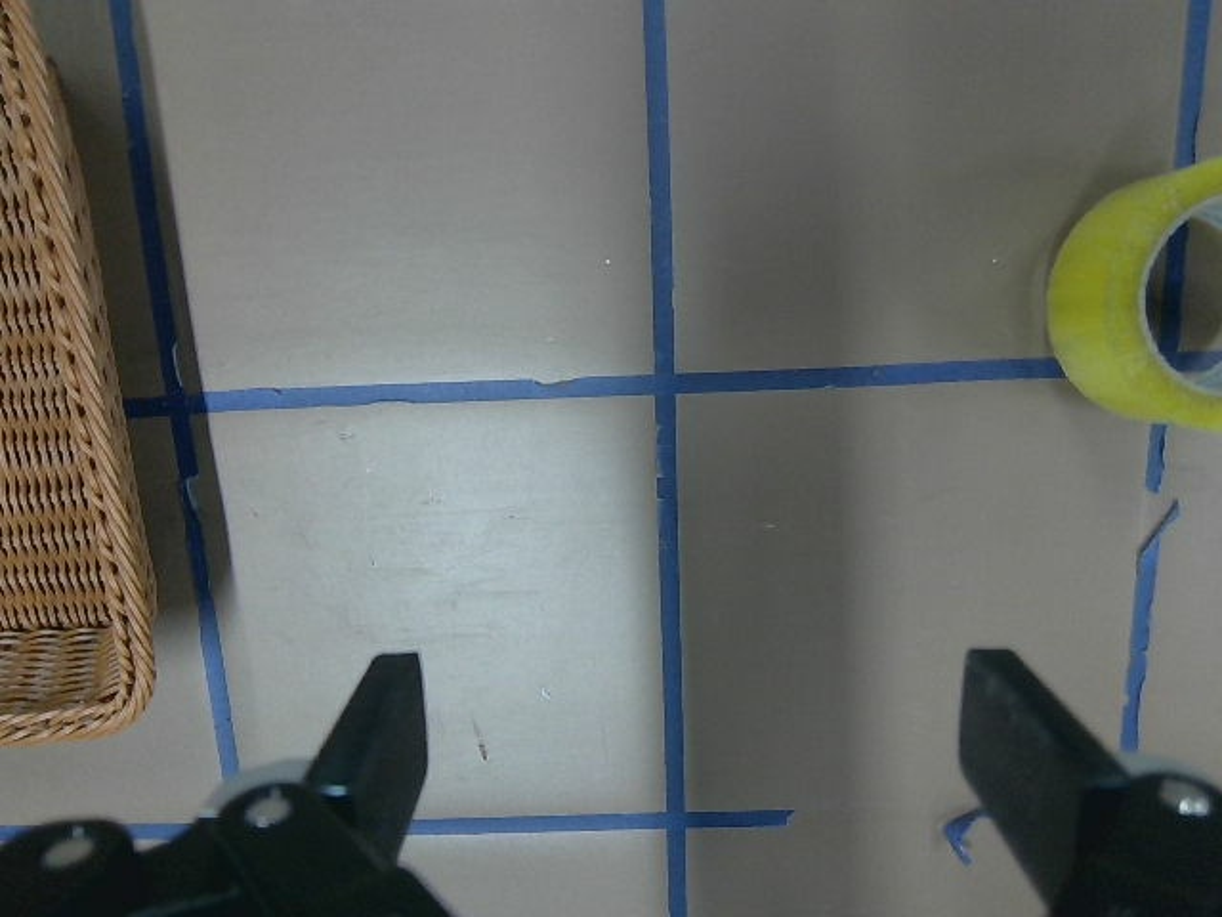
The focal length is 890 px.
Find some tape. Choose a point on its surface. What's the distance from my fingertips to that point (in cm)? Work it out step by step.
Where the fingertips would meet: at (690, 672), depth ≈ 15.9 cm
Tape: at (1129, 316), depth ≈ 35.8 cm
Forward = object depth − fingertip depth = 35.8 − 15.9 = 19.9 cm
Right of the fingertips ≈ 19.0 cm
Down from the fingertips ≈ -9.5 cm
Total distance = √(forward² + right² + down²) = √(19.9² + 19.0² + (-9.5)²) = 29.1 cm
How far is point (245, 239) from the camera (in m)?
0.41
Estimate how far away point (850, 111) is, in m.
0.40
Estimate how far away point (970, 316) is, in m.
0.42
